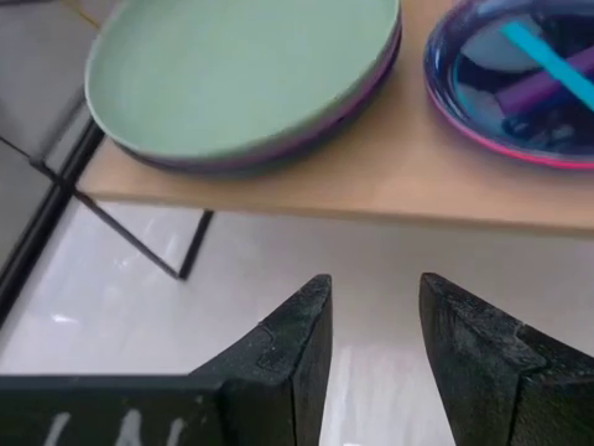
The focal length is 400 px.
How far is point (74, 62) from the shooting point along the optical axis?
2362 millimetres

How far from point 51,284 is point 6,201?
69.34 inches

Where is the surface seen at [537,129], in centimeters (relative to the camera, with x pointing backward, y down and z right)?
(-21.1, -5.2, 13.5)

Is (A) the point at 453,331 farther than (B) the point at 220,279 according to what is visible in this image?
No

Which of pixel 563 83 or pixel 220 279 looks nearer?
pixel 563 83

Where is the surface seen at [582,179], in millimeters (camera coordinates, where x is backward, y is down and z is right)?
(-190, -23, 146)

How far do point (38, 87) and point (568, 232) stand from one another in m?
2.716

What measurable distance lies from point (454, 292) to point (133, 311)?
1.255ft

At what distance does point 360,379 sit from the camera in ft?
1.038

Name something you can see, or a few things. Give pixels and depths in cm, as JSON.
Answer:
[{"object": "shelf", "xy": [373, 203], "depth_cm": 21.7}, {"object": "pink plate", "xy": [559, 151], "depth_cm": 19.0}]

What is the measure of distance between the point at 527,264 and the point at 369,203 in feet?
0.649

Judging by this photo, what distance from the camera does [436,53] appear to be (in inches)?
9.59

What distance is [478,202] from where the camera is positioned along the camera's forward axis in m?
0.200

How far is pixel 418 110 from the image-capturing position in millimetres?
243

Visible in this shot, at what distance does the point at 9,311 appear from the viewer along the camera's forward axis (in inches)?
17.55

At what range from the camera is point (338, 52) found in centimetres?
26.4

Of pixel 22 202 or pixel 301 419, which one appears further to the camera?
pixel 22 202

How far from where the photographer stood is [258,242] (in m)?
0.414
